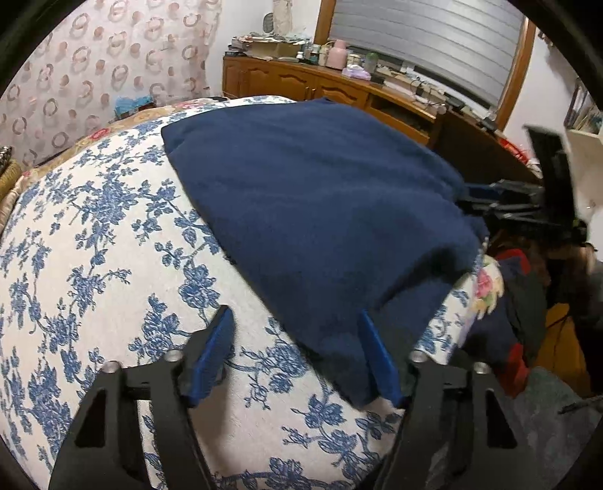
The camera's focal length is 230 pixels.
[request] Order point (392,255) and the navy blue cloth near (320,196) by distance to the camera: which is closest? Tell me briefly.
[reply] It looks like point (392,255) is nearer.
[request] how far away is the blue-flowered bedsheet near (94,245) from the camera in this shot
Tell me briefly.
[reply] About 13.3 cm from the camera.
[request] From the navy blue cloth near (320,196), how far is the blue-flowered bedsheet near (94,245)? Tell me briefly.
[reply] I'd say 18.2 cm.
